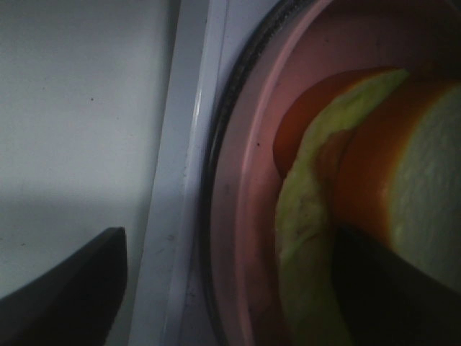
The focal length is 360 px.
Question: How far above or below the gripper's pointing line does the sandwich @ <360, 174> sit in the in-hand camera?
Answer: A correction of 2.0cm up.

Question: How far above or below the gripper's pointing line does the round pink plate @ <245, 217> sit in the in-hand camera?
Answer: A correction of 1.6cm up.

Question: Moving forward 2.9cm along where it's aimed, does the hand stay short of the sandwich @ <360, 174>?
Answer: no

Question: teleop check: sideways distance from claw to the round pink plate @ <245, 217>?
Answer: Looks like 0.4cm to the right.

Question: Estimate depth: the round pink plate @ <245, 217>.
Answer: The depth is 11.0cm.

Question: Gripper needs to go left or right to reach the sandwich @ <360, 174>?
Answer: Should be right.

